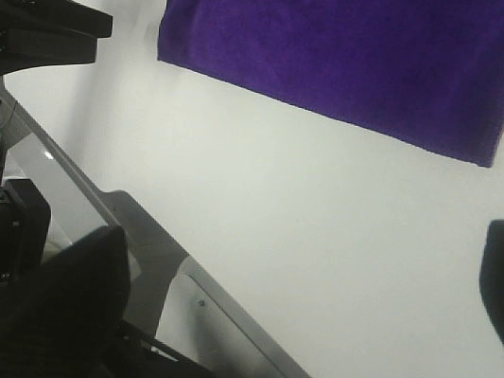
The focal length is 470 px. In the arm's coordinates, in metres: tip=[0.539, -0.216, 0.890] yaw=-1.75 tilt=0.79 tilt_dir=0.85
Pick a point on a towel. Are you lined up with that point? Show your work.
Towel: at (369, 18)
Going straight down, the gripper lands at: (484, 203)
Gap right in the image ~ -0.065 m
Gap up in the image ~ 0.098 m
Image right, in the arm's axes = (cos(yaw), sin(yaw)) = (cos(-1.75), sin(-1.75)) = (-0.178, -0.984)
Image up, in the arm's axes = (-sin(yaw), cos(yaw)) = (0.984, -0.178)
Move = gap right * image right + gap up * image up = -0.065 * (-0.178, -0.984) + 0.098 * (0.984, -0.178) = (0.108, 0.047) m
Goal = tip + move = (0.539, -0.216) + (0.108, 0.047) = (0.647, -0.169) m
Distance to move = sqrt(0.108**2 + 0.047**2) = 0.118 m
Lined up (within 0.02 m)? 0.118 >= 0.02, so no
